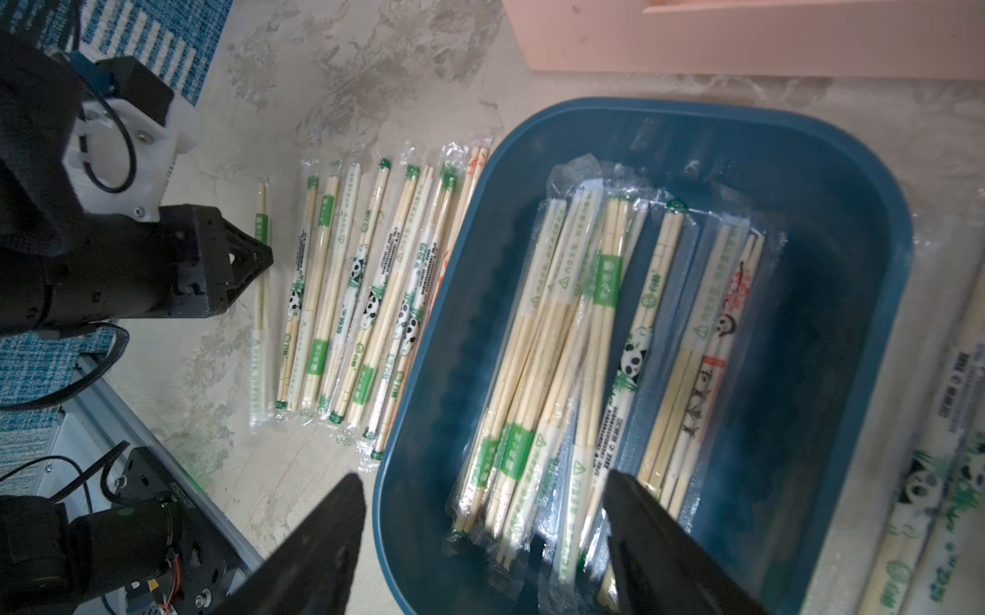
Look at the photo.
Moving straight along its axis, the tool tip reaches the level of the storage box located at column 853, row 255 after 6.0 centimeters.
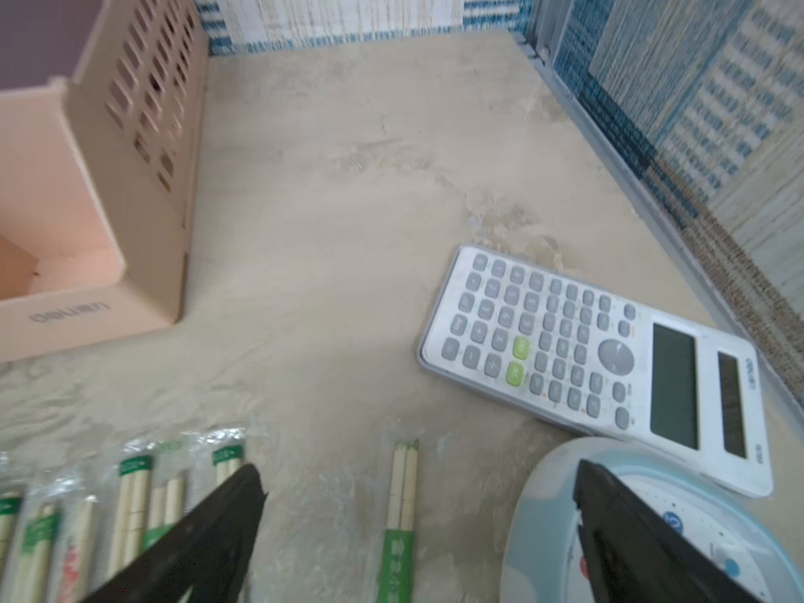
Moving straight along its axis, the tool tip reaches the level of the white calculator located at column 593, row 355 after 9.1 centimeters.
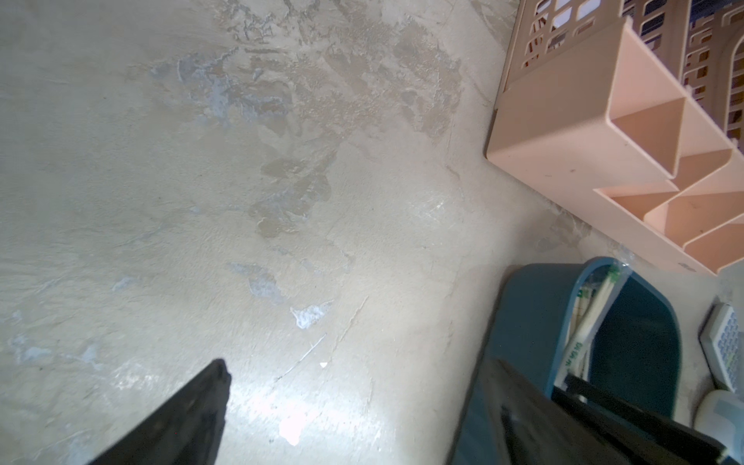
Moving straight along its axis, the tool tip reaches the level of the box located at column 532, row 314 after 8.3 centimeters.
